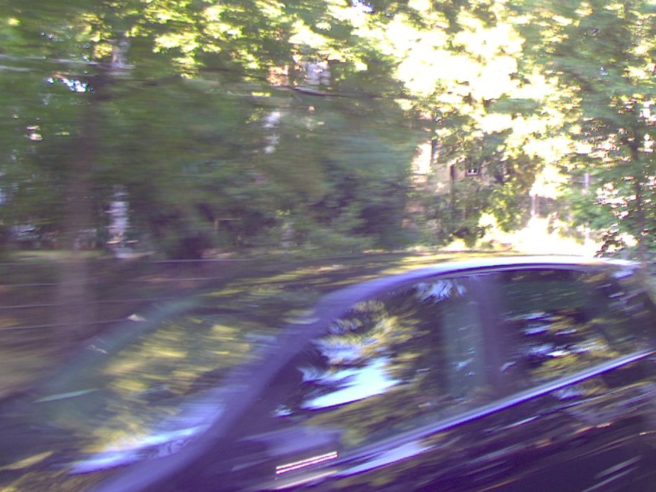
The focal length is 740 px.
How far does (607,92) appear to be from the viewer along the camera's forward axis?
9.62m

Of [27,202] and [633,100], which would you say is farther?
[633,100]

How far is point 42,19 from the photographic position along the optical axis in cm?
563

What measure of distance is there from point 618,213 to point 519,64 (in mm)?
7935

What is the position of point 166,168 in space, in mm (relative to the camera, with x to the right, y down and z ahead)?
(-1683, -798, 7948)

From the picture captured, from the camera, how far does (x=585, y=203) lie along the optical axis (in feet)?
58.3

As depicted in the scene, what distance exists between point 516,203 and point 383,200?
24868 millimetres

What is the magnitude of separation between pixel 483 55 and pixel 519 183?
79.0ft

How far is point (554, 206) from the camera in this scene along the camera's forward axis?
3144 cm

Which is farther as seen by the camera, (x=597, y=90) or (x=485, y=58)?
(x=597, y=90)

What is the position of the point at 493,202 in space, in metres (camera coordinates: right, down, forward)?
(7.58, -1.89, 33.29)

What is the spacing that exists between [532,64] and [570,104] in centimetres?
93

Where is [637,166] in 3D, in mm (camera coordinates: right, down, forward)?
(4216, -1033, 9795)

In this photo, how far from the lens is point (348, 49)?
5.95 metres

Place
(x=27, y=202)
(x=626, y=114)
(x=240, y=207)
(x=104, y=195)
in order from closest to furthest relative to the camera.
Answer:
(x=27, y=202), (x=104, y=195), (x=240, y=207), (x=626, y=114)

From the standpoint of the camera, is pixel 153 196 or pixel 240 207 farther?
pixel 240 207

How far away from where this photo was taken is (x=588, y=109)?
9.69 meters

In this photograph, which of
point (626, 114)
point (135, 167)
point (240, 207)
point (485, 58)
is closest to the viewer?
point (485, 58)

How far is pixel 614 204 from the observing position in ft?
58.3

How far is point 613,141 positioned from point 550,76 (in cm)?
272

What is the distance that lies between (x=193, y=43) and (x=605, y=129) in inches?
267

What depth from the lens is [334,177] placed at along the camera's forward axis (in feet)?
32.9

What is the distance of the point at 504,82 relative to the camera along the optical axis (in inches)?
859
